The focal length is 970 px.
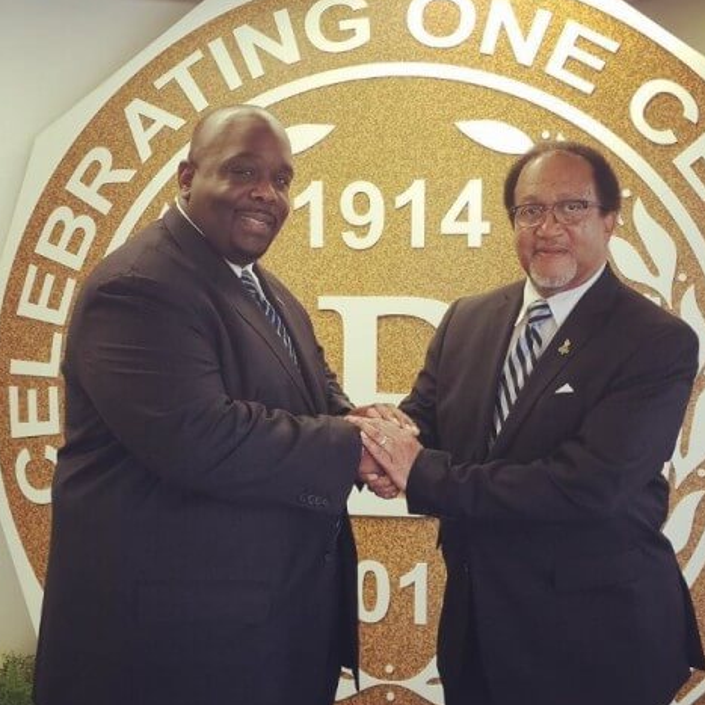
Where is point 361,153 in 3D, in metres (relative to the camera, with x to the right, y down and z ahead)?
(0.03, -0.64, 3.14)

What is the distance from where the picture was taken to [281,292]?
2.38 meters

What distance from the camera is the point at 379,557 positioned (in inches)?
125

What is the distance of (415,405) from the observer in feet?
7.84

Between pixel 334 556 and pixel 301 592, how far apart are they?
0.13 meters

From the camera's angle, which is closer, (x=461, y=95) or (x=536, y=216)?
(x=536, y=216)

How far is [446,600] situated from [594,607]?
358mm

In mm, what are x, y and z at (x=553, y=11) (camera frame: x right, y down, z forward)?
(626, -1064, 3037)

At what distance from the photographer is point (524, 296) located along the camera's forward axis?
2.23 m

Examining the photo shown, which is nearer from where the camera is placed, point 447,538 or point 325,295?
point 447,538

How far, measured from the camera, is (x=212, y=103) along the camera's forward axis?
3.15 m

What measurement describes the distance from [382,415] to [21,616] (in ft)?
6.39

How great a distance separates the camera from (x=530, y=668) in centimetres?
194

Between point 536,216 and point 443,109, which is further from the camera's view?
point 443,109

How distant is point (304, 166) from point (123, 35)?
0.87m

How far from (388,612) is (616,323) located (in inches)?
60.2

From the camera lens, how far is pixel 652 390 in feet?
6.33

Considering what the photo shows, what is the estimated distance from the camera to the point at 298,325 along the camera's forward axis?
89.8 inches

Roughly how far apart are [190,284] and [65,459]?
447mm

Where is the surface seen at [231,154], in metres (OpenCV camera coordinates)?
(-0.25, -0.42, 2.05)

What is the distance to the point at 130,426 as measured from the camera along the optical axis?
5.92 feet
